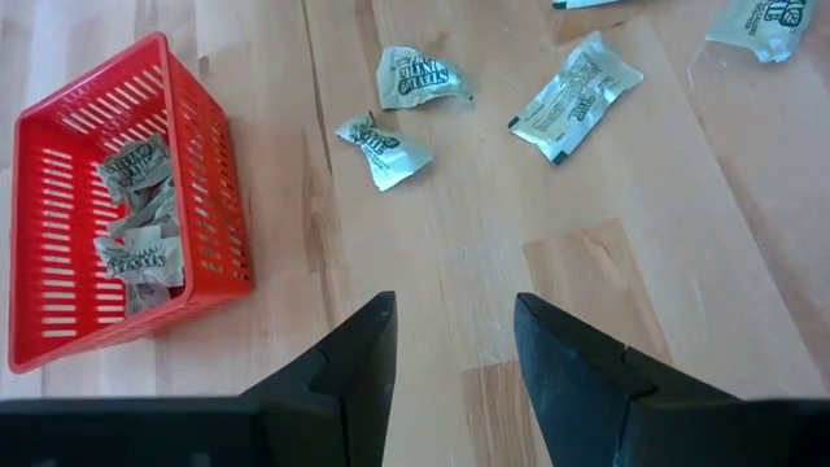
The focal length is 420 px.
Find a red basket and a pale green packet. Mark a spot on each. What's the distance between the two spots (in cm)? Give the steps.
Red basket: pixel (136, 97), depth ≈ 24.7 cm
Pale green packet: pixel (419, 78), depth ≈ 21.8 cm
Difference in the image plane ≈ 16.8 cm
Depth difference = 24.7 - 21.8 = 2.9 cm
Total distance = √(difference in the image plane² + depth difference²) = √(16.8² + 2.9²) = 17.0 cm
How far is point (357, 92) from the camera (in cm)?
24.0
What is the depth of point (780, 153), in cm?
16.6
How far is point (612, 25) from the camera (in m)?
0.201
